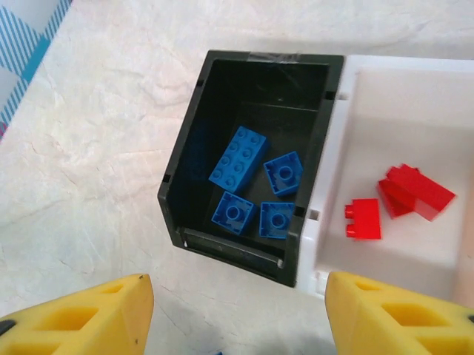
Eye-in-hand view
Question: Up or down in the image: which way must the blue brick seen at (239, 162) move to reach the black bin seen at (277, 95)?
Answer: Up.

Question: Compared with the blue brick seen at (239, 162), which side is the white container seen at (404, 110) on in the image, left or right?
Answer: Right.

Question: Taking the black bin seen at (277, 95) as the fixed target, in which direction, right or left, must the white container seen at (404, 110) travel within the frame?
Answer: Left.

